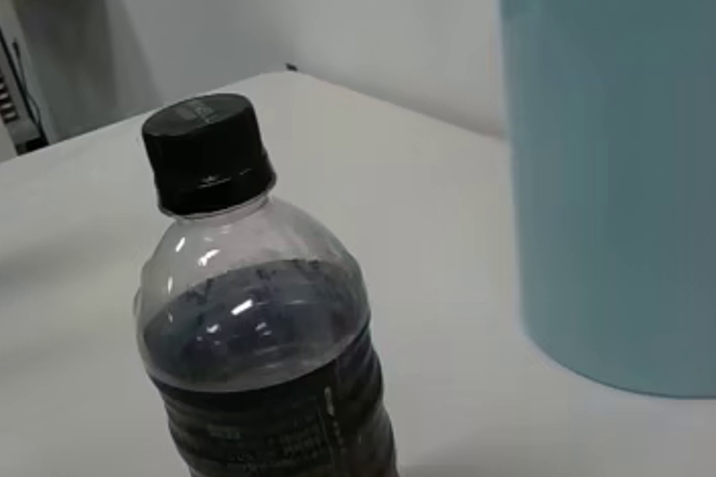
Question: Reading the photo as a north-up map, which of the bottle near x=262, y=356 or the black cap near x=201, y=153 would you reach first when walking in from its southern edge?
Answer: the bottle

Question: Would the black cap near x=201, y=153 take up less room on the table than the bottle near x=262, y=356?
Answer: yes

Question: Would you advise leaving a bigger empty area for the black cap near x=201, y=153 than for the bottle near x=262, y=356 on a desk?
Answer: no

